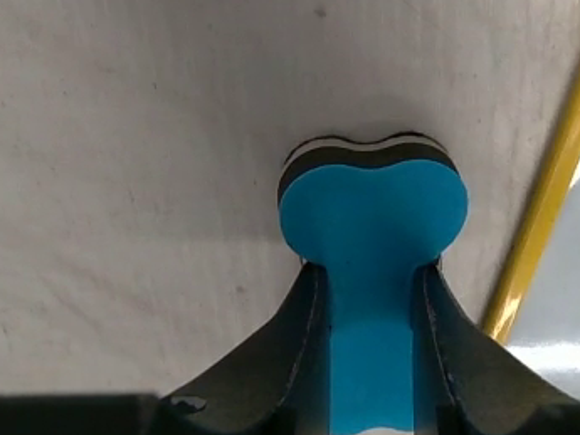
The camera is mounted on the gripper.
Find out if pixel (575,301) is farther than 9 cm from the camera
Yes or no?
yes
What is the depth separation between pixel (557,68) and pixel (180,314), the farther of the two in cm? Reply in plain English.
Pixel (180,314) is farther by 4.7 cm.
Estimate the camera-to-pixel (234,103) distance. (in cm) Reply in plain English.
Somewhere near 14.6 cm.
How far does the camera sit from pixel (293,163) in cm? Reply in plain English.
Around 13.9 cm.
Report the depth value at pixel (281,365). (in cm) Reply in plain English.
8.9 cm from the camera.
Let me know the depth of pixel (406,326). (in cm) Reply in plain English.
It's roughly 14.0 cm from the lens.
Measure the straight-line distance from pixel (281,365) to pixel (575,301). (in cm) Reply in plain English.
~9.8 cm
